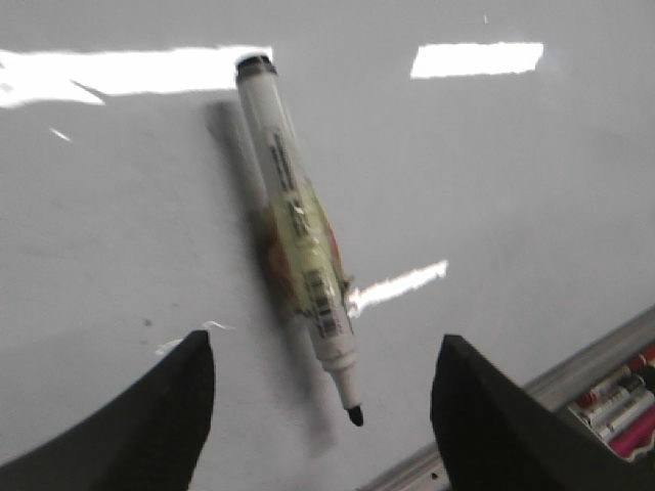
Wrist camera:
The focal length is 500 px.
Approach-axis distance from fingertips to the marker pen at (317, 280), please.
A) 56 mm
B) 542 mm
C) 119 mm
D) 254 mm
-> A) 56 mm
